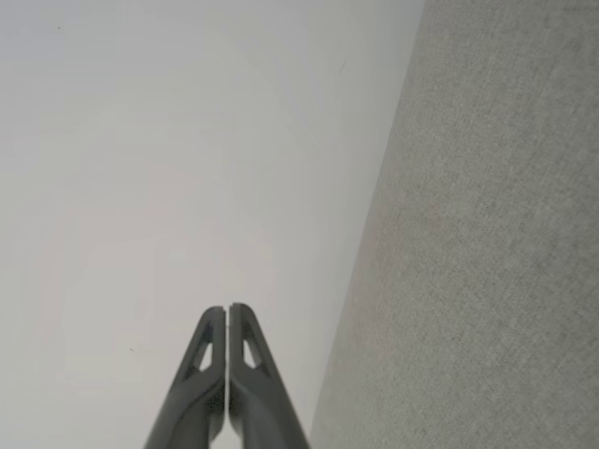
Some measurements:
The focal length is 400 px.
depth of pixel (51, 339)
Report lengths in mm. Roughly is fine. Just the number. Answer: 539
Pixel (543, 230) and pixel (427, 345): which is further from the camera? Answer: pixel (427, 345)
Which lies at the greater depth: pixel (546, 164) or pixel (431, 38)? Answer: pixel (431, 38)
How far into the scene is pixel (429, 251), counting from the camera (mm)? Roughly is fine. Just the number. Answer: 291
